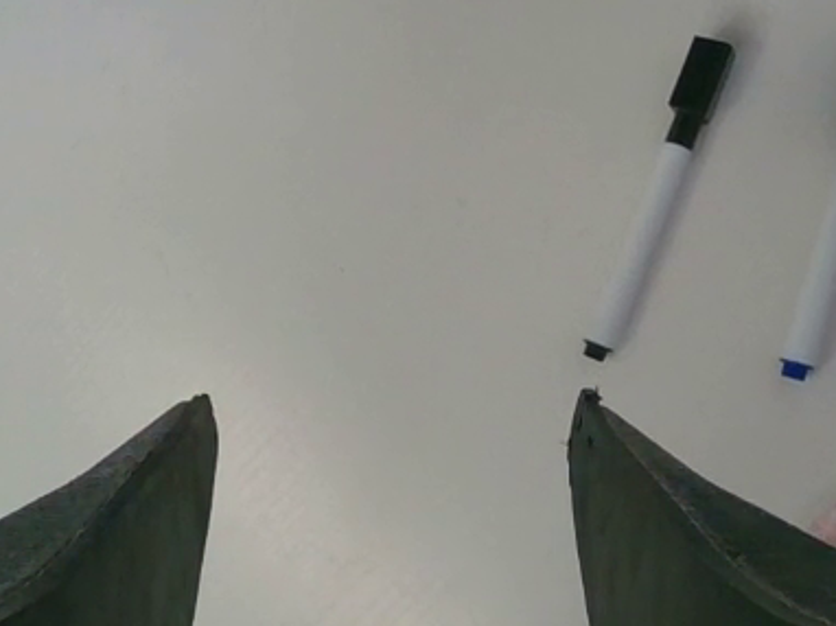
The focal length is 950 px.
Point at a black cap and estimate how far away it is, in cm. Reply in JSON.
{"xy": [712, 55], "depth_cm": 28.6}
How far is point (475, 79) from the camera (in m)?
0.329
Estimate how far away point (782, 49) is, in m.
0.288
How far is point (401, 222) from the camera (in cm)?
33.6
